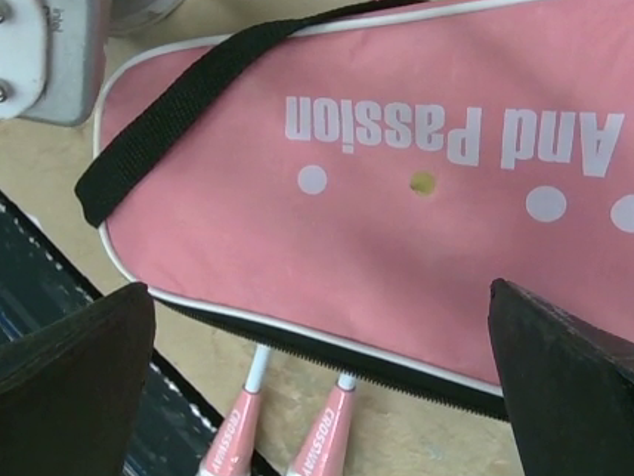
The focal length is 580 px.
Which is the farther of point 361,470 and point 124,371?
point 361,470

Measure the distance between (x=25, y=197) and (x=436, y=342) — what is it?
0.25 m

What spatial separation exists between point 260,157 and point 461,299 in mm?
85

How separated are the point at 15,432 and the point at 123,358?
43mm

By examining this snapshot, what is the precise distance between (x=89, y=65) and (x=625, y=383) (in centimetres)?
13.5

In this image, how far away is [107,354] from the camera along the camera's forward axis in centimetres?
11.8

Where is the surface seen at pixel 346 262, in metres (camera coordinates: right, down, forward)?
(0.010, 0.009, 0.206)

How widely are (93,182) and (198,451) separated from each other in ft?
0.51

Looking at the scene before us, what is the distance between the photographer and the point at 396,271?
201 mm

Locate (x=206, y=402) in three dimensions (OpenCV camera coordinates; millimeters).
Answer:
(-57, 85, 301)

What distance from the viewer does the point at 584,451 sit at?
0.09 m

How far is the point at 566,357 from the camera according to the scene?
0.330 feet

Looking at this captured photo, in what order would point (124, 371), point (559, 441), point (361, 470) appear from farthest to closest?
point (361, 470)
point (124, 371)
point (559, 441)

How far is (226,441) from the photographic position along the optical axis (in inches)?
10.52

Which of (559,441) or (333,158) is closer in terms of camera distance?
(559,441)

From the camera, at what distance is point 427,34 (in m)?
0.17

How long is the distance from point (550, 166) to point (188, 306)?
14.3 cm

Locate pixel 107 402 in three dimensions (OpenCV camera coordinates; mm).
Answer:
(-42, 33, 117)

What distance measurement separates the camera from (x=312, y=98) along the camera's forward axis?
195 mm

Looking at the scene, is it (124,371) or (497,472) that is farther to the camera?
(497,472)

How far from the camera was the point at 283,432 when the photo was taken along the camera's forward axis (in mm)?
284

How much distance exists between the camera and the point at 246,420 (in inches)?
10.44

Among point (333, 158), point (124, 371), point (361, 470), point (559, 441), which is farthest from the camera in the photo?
point (361, 470)
